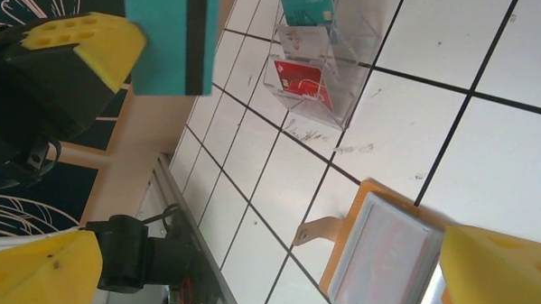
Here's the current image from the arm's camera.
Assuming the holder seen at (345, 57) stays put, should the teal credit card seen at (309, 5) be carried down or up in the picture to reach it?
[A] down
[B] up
A
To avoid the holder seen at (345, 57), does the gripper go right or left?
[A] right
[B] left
B
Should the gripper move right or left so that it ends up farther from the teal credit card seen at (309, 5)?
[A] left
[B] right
A
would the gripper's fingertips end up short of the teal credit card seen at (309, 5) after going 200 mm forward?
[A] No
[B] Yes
B
